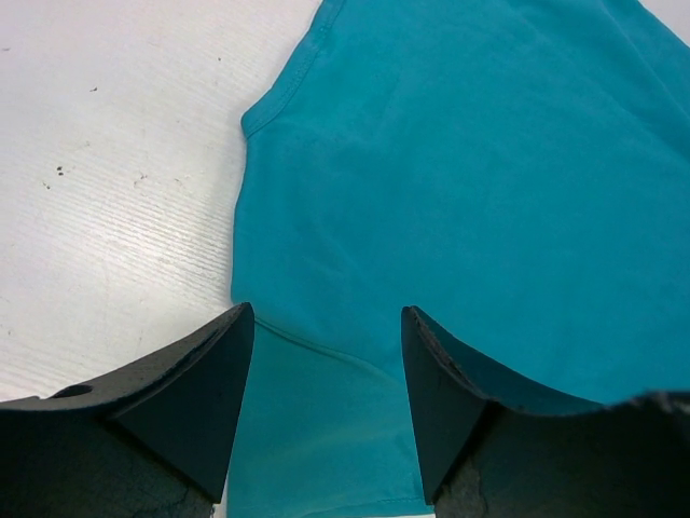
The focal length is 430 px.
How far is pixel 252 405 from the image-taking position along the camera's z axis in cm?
25.4

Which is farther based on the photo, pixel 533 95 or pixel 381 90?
pixel 533 95

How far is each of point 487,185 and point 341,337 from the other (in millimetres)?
163

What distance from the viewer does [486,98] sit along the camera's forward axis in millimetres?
327

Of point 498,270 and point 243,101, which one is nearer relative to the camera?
point 243,101

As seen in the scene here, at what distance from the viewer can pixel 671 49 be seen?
0.396 meters

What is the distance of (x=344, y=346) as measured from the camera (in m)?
0.270

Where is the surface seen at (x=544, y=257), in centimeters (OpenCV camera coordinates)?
(16.0, -0.5, 33.4)

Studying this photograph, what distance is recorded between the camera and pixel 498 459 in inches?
2.35

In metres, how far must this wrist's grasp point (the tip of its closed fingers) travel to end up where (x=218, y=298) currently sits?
0.125

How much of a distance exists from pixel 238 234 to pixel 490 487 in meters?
0.213

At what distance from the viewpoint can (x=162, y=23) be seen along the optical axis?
0.836ft

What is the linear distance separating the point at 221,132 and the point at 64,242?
0.357ft

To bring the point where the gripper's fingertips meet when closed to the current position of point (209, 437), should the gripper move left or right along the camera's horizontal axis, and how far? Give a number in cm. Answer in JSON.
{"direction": "left", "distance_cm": 2.7}

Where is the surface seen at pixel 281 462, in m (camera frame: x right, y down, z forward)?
(-0.037, 0.121, 0.256)

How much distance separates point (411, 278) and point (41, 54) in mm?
257

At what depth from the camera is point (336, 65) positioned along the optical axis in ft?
0.941

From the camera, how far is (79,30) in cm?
24.0

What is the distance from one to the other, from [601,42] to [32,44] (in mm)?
425

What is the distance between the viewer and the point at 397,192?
296 mm

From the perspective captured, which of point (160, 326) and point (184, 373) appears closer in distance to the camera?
point (184, 373)

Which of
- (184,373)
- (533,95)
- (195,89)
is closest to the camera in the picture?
(184,373)

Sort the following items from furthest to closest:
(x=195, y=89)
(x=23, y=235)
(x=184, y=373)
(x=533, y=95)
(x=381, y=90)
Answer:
1. (x=533, y=95)
2. (x=381, y=90)
3. (x=195, y=89)
4. (x=23, y=235)
5. (x=184, y=373)

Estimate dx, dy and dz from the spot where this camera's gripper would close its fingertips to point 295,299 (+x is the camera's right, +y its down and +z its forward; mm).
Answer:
(-24, 5, 110)

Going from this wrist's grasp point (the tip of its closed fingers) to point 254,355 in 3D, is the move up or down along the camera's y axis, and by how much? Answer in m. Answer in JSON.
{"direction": "down", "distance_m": 0.038}

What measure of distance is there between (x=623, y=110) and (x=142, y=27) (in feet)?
1.282

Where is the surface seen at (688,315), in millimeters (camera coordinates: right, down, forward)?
(314, 47, 380)
